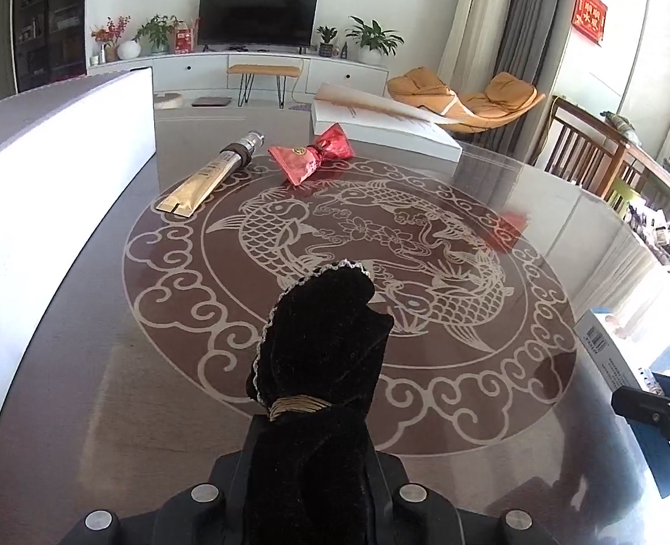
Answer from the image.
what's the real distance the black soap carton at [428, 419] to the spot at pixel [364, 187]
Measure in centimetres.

I can't tell, because I don't see any black soap carton.

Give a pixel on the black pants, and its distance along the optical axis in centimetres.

I can't tell, because I don't see any black pants.

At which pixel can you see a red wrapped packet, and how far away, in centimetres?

[313, 155], 32.4 cm

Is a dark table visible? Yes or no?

yes

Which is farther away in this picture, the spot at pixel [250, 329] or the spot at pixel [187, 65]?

The spot at pixel [187, 65] is the farther one.

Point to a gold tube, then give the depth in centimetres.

[210, 172], 28.6 cm

